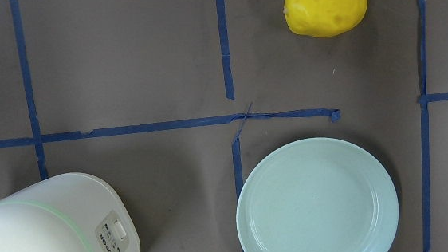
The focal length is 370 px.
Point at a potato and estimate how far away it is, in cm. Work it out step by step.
Location: (324, 4)
Opposite edges: (284, 5), (367, 5)
Size in the image = 367 - 284 = 83 px
True size: about 9.0 cm
Distance = focal length * true size / size in the image = 370 * 9.0 / 83 = 40.1 cm
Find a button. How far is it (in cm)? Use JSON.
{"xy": [120, 229], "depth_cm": 40.3}
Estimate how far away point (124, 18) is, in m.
0.438
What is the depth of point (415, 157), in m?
0.467
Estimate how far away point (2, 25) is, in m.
0.438
